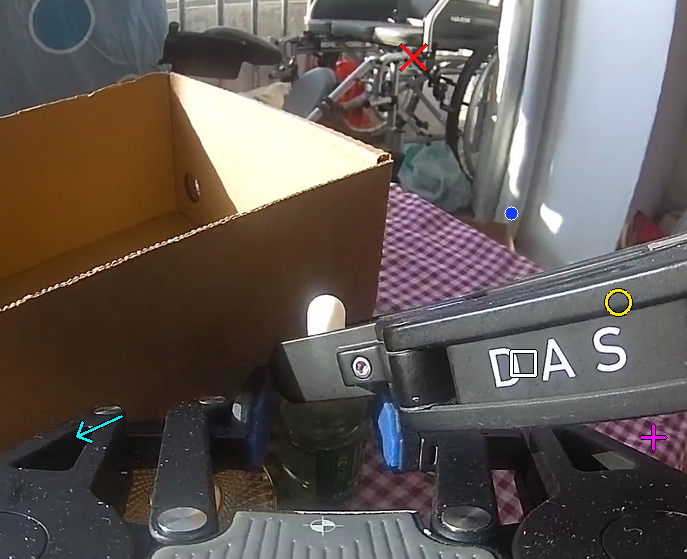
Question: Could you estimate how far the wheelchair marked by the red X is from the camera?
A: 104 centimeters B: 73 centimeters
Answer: A

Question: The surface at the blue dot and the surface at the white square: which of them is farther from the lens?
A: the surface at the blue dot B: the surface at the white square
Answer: A

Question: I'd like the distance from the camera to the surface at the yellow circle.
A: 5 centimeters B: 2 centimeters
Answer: A

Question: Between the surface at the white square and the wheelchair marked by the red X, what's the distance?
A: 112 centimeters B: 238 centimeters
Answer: A

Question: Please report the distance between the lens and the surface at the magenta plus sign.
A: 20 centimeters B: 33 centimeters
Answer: A

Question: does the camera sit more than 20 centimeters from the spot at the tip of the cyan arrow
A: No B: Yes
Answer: A

